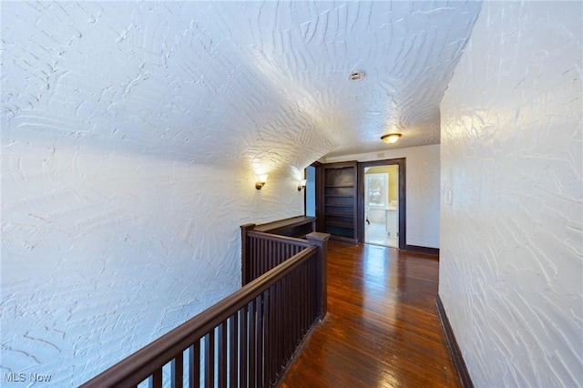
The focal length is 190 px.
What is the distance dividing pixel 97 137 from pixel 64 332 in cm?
137

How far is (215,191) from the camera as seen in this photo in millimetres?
2359

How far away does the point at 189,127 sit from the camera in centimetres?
164

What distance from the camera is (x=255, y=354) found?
3.88 feet

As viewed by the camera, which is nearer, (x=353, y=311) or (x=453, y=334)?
(x=453, y=334)

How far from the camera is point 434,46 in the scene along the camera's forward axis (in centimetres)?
121

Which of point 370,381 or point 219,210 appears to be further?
point 219,210

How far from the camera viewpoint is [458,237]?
55.5 inches

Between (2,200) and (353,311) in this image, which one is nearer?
(2,200)

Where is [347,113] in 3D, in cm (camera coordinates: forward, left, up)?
(218, -63, 91)

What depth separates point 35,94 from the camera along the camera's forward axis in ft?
3.29

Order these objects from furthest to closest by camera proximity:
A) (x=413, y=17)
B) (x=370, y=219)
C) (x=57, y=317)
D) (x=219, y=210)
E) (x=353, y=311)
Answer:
(x=370, y=219)
(x=219, y=210)
(x=353, y=311)
(x=57, y=317)
(x=413, y=17)

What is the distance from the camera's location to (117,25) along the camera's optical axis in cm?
95

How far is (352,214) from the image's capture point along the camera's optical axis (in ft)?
14.9

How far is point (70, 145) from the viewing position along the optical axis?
4.23 feet

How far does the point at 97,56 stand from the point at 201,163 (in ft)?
3.87

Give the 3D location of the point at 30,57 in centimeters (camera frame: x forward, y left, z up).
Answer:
(90, 121, 63)

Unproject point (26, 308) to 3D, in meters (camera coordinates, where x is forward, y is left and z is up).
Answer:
(1.20, 1.64, -0.71)

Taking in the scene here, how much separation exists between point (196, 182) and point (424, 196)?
157 inches

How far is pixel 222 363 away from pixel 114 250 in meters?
1.29

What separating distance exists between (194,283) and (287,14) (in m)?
2.48

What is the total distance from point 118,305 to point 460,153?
288 centimetres

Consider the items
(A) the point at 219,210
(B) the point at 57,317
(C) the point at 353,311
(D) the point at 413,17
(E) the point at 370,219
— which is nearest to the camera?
(D) the point at 413,17
